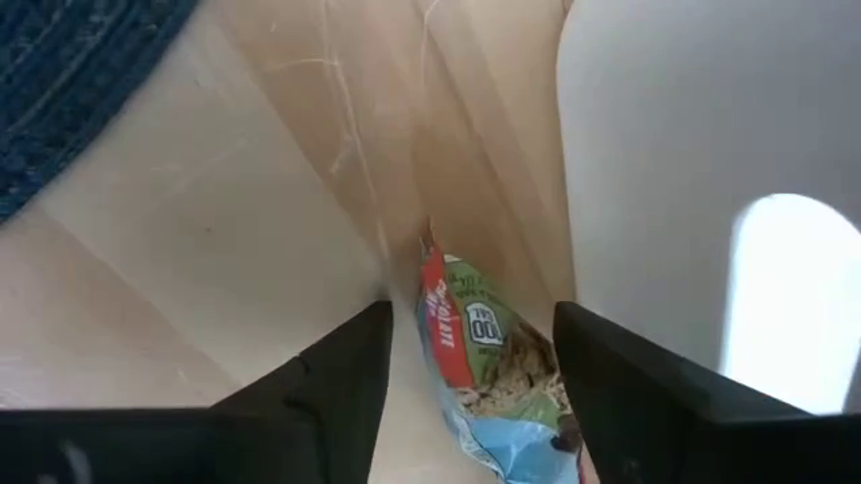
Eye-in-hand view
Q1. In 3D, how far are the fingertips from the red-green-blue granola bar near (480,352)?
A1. 0.9 cm

